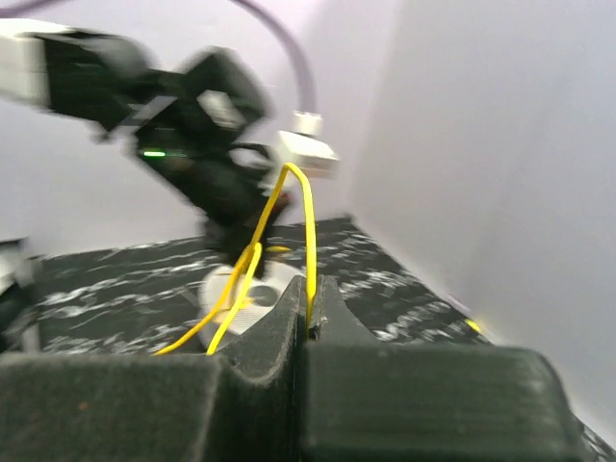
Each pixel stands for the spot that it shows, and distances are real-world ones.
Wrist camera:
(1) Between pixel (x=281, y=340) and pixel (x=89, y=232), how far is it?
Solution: Somewhere around 0.859 meters.
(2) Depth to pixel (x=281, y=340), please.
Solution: 0.084 meters.
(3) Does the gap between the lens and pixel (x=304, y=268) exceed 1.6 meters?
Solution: no
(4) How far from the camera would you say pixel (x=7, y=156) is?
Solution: The depth is 0.705 meters.
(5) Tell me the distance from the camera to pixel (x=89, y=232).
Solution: It's roughly 0.835 meters from the lens.
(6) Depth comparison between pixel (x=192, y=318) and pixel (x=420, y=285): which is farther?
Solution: The more distant is pixel (x=420, y=285).
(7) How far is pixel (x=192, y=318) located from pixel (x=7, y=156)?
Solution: About 0.399 meters, straight-line.
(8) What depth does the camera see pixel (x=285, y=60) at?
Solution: 0.854 meters, roughly.
